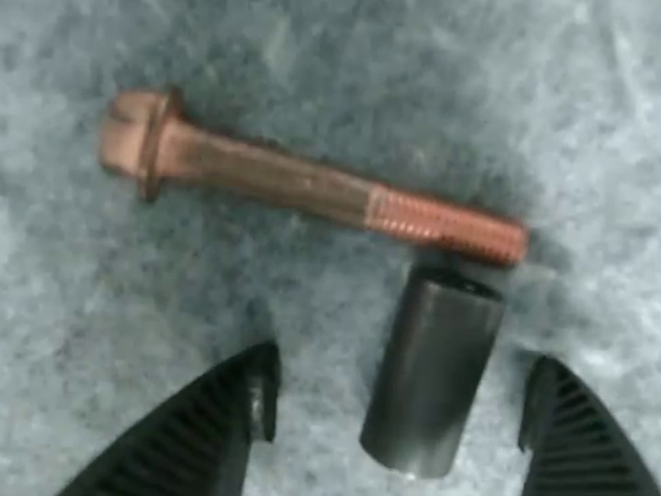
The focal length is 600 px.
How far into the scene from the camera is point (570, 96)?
0.356 feet

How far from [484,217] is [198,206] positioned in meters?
0.053

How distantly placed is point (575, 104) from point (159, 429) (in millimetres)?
90

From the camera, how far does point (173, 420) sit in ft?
0.322

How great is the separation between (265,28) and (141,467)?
2.97 inches

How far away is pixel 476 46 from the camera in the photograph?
0.107 m

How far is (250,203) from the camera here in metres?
0.114

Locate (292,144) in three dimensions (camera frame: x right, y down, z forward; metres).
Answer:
(-0.007, -0.019, 0.111)

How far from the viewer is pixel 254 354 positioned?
4.48 inches

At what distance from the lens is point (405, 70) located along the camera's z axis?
4.27 inches

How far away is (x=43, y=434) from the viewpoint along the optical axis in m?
0.122

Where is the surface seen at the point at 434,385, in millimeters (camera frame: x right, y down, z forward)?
(18, 24, 106)

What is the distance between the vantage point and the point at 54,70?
0.111m

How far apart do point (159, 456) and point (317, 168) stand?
5.3 centimetres

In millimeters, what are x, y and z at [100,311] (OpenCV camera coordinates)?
(-45, 12, 118)

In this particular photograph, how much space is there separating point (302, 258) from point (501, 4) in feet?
0.188

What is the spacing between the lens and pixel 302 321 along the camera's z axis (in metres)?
0.117
